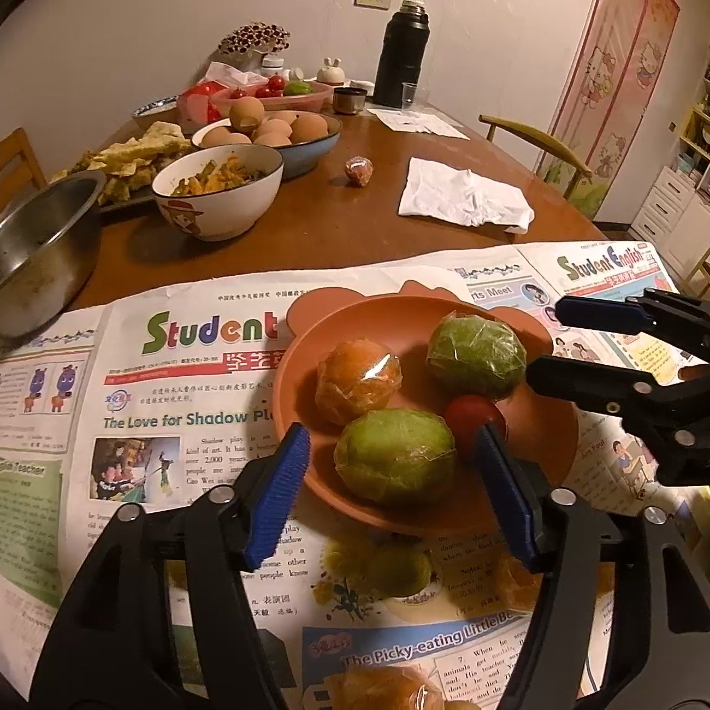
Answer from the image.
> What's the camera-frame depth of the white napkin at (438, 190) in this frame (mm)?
The white napkin at (438, 190) sits about 361 millimeters away.
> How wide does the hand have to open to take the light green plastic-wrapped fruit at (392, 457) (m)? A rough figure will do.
About 0.05 meters, judging by the image.
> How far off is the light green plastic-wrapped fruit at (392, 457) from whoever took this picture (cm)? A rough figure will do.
It's about 12 centimeters away.
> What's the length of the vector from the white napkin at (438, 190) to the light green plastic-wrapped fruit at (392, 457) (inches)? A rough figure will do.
Just about 13 inches.
